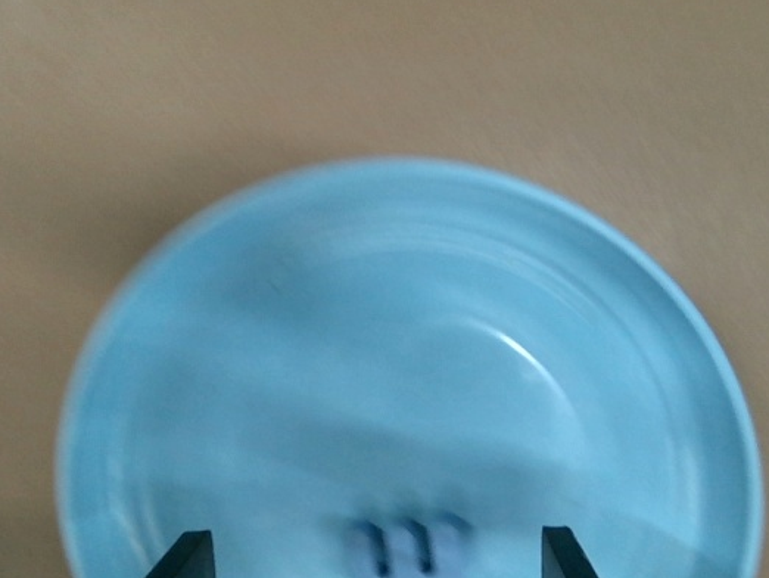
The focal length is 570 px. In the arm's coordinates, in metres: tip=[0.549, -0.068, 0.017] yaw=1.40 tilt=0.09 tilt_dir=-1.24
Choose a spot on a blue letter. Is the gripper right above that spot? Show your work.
Blue letter: at (410, 547)
Spot straight below the gripper: (385, 518)
Error right in the image ≈ 0.009 m
Error up in the image ≈ -0.010 m
Image right, in the arm's axes = (cos(yaw), sin(yaw)) = (cos(1.40), sin(1.40)) = (0.170, 0.985)
Image up, in the arm's axes = (-sin(yaw), cos(yaw)) = (-0.985, 0.170)
Move = error right * image right + error up * image up = 0.009 * (0.170, 0.985) + (-0.010) * (-0.985, 0.170) = (0.011, 0.007) m
Target = tip + move = (0.549, -0.068) + (0.011, 0.007) = (0.560, -0.061) m
Length of the move = sqrt(0.011^2 + 0.007^2) = 0.013 m
Lined up (within 0.02 m)? 0.013 < 0.02, so yes
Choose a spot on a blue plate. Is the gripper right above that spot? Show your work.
Blue plate: at (648, 395)
Spot straight below the gripper: (385, 518)
Error right in the image ≈ 0.078 m
Error up in the image ≈ 0.042 m
Image right, in the arm's axes = (cos(yaw), sin(yaw)) = (cos(1.40), sin(1.40)) = (0.170, 0.985)
Image up, in the arm's axes = (-sin(yaw), cos(yaw)) = (-0.985, 0.170)
Move = error right * image right + error up * image up = 0.078 * (0.170, 0.985) + 0.042 * (-0.985, 0.170) = (-0.028, 0.084) m
Target = tip + move = (0.549, -0.068) + (-0.028, 0.084) = (0.521, 0.016) m
Length of the move = sqrt((-0.028)^2 + 0.084^2) = 0.089 m
Lined up (within 0.02 m)? 0.089 >= 0.02, so no
